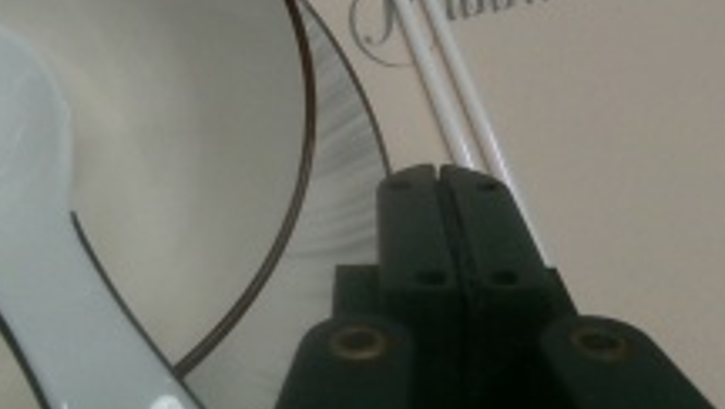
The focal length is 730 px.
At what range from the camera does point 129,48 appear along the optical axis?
16.6 cm

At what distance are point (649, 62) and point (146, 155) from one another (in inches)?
7.41

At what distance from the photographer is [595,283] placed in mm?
219

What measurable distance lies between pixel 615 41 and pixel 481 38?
59mm

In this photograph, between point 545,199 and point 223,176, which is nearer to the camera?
point 223,176

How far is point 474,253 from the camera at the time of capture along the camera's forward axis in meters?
0.09

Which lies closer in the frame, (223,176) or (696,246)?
(223,176)

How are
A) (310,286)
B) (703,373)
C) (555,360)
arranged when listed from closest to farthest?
(555,360) < (310,286) < (703,373)

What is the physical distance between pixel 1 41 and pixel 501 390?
0.14 metres

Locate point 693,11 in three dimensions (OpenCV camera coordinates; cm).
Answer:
(13.2, -7.7, 28.7)

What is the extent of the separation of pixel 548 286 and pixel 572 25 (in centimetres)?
19.8

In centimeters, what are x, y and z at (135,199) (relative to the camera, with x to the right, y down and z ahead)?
(-5.1, -0.1, 16.6)

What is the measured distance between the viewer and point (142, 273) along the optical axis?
162 mm

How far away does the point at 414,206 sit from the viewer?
99 mm

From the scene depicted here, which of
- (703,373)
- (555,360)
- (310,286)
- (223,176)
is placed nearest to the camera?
(555,360)

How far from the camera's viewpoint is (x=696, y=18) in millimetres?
286

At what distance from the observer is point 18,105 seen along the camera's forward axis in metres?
0.16

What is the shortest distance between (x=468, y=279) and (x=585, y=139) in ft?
0.56

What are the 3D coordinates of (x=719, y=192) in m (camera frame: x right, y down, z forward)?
(0.126, -0.004, 0.255)

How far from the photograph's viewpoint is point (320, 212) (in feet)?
0.58

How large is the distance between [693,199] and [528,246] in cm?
18.6

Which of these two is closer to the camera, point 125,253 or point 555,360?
point 555,360

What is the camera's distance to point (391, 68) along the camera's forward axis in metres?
0.22
